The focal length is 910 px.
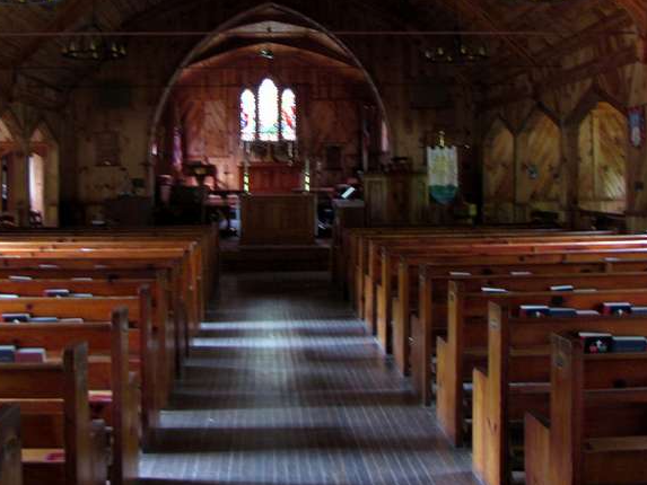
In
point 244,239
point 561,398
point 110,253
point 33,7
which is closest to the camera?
point 561,398

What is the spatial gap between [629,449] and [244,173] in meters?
21.1

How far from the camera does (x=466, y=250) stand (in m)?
9.08

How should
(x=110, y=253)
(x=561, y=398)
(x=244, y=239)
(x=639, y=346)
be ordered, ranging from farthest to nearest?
(x=244, y=239), (x=110, y=253), (x=639, y=346), (x=561, y=398)

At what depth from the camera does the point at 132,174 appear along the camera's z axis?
20.7 m

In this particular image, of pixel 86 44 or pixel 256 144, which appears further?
pixel 256 144

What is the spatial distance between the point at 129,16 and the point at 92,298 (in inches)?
616

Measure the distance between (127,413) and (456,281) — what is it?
7.33ft

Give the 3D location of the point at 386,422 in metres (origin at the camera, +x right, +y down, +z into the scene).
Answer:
(0.42, 1.20, 6.19)

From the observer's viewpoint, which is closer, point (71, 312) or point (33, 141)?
point (71, 312)

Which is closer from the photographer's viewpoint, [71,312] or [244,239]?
[71,312]

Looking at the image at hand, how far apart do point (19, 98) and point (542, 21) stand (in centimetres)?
964

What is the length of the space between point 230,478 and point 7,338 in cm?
144

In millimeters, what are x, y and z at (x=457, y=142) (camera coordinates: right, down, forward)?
(3099, -2313, 21082)

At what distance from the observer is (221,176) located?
28779 millimetres

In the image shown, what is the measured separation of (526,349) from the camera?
5.02 meters

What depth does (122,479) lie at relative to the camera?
453 cm

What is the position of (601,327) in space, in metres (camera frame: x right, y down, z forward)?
(1.38, 0.42, 4.63)

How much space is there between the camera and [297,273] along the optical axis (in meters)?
16.2

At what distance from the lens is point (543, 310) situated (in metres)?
5.35

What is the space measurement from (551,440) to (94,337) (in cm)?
224

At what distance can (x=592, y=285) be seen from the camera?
638 centimetres

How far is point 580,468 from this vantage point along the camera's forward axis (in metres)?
3.50
